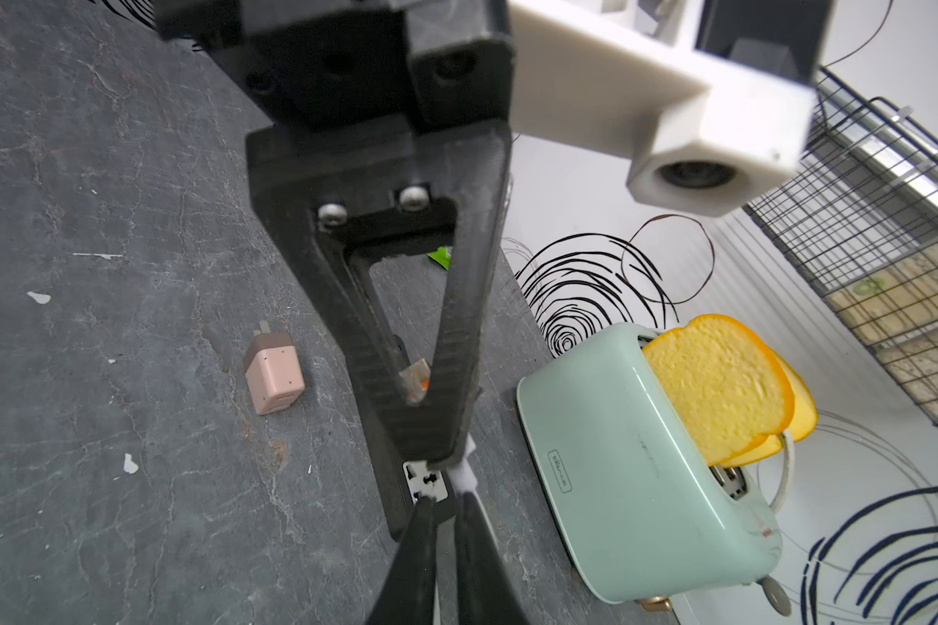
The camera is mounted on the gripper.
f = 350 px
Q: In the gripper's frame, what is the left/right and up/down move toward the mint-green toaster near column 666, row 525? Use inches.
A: right 7.2 inches / down 7.6 inches
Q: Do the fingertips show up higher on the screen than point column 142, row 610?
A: yes
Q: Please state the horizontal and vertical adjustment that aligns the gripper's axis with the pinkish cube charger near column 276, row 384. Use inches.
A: left 4.7 inches / down 2.5 inches
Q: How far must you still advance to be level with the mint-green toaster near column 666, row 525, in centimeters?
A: 12.6 centimeters
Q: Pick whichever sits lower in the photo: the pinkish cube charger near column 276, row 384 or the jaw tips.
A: the jaw tips
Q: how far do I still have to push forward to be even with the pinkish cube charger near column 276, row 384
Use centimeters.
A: 13.1 centimeters
